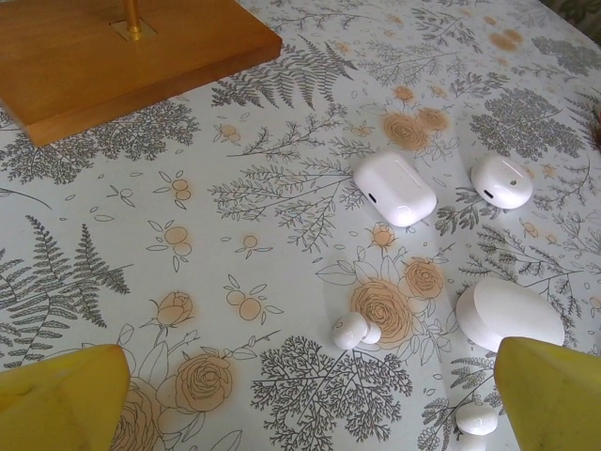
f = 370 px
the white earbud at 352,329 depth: 19.4 cm.
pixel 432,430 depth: 18.8 cm.
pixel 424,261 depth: 24.7 cm.
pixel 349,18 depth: 41.2 cm.
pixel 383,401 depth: 19.0 cm.
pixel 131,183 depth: 22.4 cm.
